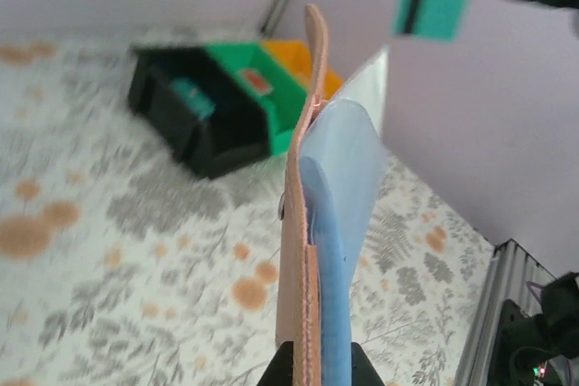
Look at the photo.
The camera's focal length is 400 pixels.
Work out how long the black bin seen at (227, 119) is.
a: 0.190m b: 0.597m c: 0.278m d: 0.407m

a

Say which is nearer to the lens: the orange bin seen at (289, 51) or the black bin seen at (227, 119).
a: the black bin b: the orange bin

a

